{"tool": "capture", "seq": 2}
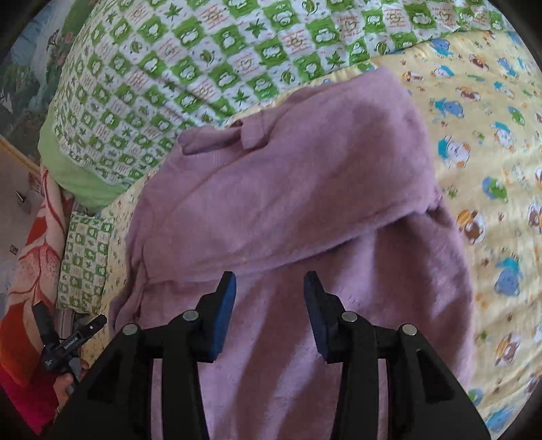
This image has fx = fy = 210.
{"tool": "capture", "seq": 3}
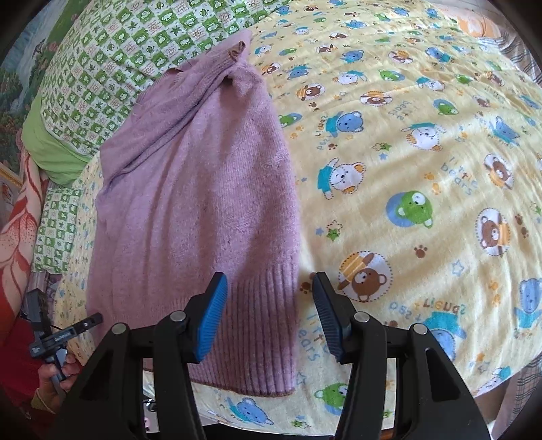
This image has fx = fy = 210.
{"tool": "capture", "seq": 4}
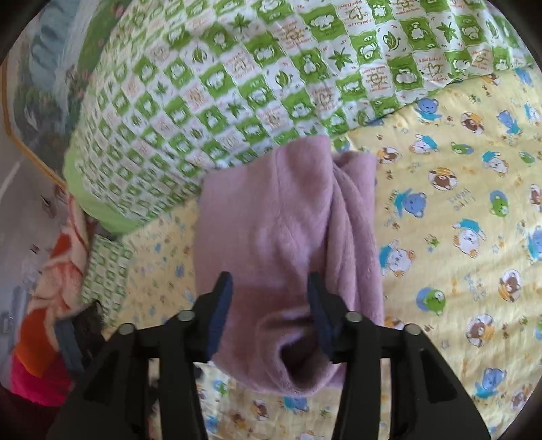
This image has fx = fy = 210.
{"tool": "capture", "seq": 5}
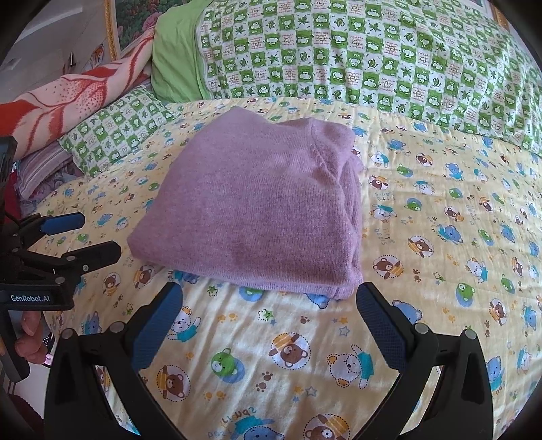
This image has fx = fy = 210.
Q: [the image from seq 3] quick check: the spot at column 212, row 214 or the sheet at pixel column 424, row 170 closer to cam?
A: the sheet at pixel column 424, row 170
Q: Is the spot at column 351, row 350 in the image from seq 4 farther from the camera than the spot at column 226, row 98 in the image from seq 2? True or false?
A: false
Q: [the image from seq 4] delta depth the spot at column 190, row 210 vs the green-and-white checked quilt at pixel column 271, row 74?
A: approximately 20.6 cm
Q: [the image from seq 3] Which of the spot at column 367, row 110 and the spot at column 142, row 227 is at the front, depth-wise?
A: the spot at column 367, row 110
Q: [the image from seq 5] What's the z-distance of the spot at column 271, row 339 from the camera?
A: approximately 14.1 cm
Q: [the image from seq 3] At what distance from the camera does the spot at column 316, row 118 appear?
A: approximately 17.8 cm
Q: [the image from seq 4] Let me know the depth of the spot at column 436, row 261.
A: approximately 13.2 cm
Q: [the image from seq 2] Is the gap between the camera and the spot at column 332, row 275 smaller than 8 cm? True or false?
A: false
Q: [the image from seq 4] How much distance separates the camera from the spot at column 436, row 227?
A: approximately 13.9 cm
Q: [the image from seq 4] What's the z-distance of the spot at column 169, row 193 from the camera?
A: approximately 44.5 cm
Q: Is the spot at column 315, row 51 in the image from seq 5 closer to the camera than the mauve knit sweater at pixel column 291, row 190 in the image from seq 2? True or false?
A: false
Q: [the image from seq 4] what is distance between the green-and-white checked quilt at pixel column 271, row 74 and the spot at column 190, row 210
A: approximately 30.8 cm
